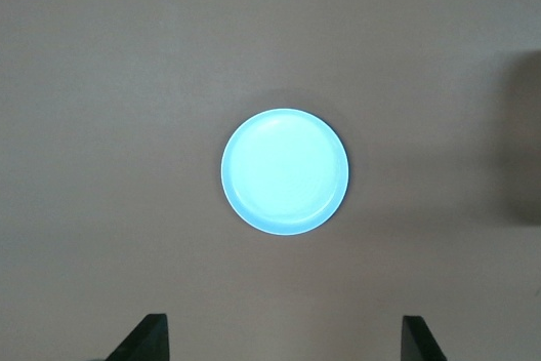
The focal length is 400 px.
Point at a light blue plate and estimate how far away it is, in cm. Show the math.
Location: (284, 158)
Edge pixels: (221, 171), (347, 171)
Size in pixels = 347 − 221 = 126 px
Real size ≈ 18.4 cm
Distance from the camera = focal length × real size / size in pixels = 400 × 18.4 / 126 = 58.4 cm
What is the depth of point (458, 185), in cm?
59.5
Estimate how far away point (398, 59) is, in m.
0.565
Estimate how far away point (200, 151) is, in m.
0.594
